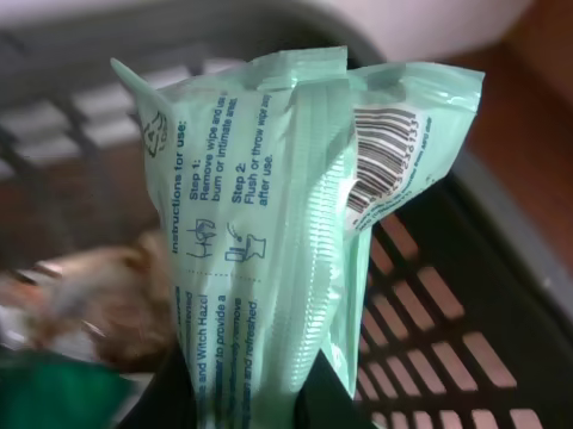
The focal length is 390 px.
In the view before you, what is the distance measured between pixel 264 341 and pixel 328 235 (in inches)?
0.85

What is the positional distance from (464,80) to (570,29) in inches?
29.13

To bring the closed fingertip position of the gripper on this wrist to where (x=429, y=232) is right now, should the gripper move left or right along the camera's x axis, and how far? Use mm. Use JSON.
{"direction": "right", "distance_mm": 76}

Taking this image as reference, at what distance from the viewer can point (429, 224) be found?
18.8 cm

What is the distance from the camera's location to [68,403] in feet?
0.692

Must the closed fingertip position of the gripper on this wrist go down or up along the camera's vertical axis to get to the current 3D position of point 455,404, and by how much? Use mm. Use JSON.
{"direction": "down", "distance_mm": 64}

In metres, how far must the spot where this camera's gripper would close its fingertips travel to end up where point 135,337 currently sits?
0.240

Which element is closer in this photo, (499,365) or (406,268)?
(499,365)

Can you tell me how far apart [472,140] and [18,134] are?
0.585m

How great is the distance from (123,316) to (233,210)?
0.280 metres

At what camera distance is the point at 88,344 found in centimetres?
28.6

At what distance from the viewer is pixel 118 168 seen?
25.0 centimetres

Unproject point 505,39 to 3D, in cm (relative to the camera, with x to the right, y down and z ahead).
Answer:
(39.1, -31.4, 72.5)

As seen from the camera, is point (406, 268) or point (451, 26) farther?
point (451, 26)

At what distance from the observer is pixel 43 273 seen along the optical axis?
0.967 ft

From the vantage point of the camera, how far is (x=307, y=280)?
67 millimetres

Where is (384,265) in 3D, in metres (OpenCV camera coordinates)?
(0.055, 0.029, 0.223)

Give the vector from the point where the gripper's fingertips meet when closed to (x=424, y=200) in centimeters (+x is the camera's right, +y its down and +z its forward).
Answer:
(7.3, -4.0, 9.1)

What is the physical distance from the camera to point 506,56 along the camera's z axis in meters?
0.720

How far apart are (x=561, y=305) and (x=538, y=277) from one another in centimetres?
1.2

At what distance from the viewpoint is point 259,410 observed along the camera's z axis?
6.7cm

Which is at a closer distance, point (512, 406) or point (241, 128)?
point (241, 128)

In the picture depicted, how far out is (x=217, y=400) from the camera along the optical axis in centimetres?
6.7

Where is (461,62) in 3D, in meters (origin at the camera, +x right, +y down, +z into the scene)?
(0.296, -0.260, 0.683)

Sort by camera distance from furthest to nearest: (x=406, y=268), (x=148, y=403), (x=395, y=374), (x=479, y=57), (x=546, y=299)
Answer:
(x=479, y=57) > (x=395, y=374) > (x=406, y=268) > (x=546, y=299) > (x=148, y=403)

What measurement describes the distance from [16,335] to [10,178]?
14.9cm

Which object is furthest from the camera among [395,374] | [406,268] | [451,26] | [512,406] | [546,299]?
[451,26]
